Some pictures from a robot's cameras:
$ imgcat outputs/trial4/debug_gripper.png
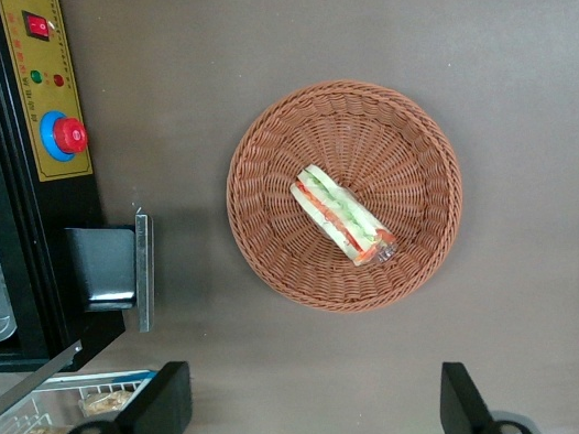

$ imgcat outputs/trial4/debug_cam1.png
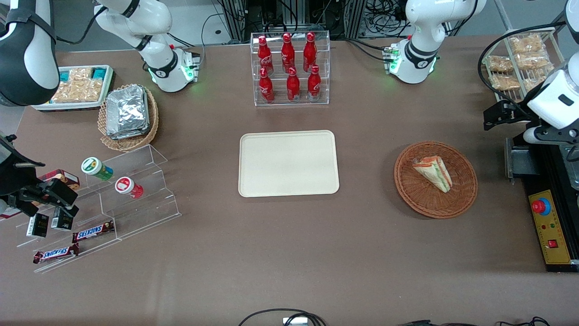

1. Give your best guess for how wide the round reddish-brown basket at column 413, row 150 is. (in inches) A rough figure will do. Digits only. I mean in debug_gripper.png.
12
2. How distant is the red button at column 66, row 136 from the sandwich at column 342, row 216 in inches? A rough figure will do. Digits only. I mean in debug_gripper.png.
13
